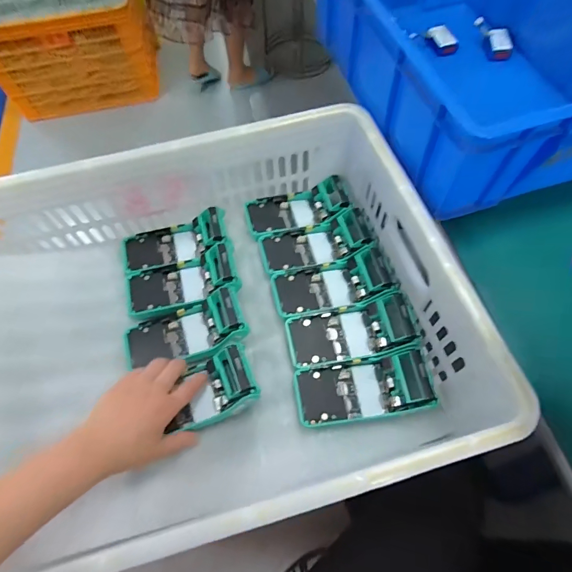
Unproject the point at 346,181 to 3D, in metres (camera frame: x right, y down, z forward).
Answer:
(0.098, -0.170, 0.599)

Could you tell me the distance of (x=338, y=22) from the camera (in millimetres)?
628

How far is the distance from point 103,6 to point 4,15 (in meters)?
0.41

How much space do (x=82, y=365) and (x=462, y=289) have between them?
0.53m

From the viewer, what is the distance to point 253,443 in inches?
18.73

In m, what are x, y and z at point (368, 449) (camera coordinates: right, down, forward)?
(0.105, 0.208, 0.468)

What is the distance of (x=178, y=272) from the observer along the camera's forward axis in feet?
1.95

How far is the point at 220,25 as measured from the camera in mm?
1611

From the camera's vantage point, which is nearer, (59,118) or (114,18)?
(114,18)

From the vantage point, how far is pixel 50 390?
1.719 feet

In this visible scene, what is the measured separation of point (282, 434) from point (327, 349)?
4.96 inches

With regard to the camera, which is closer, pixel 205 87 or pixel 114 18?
pixel 114 18

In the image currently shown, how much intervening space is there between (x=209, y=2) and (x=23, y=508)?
1813mm

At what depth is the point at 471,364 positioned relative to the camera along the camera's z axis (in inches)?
15.37

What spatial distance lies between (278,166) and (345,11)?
0.28m

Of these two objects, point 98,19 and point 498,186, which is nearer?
point 498,186

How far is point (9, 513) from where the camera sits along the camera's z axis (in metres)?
0.29

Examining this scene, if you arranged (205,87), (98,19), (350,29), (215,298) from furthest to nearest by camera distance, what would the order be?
(205,87) > (98,19) > (350,29) > (215,298)

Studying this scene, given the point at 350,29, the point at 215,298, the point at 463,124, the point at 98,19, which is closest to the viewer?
the point at 463,124

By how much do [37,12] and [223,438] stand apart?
2024 mm

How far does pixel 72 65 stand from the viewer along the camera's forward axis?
177.1 centimetres

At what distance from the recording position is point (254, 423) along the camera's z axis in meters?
0.48

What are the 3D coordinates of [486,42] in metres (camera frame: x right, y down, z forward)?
(0.368, -0.447, 0.676)
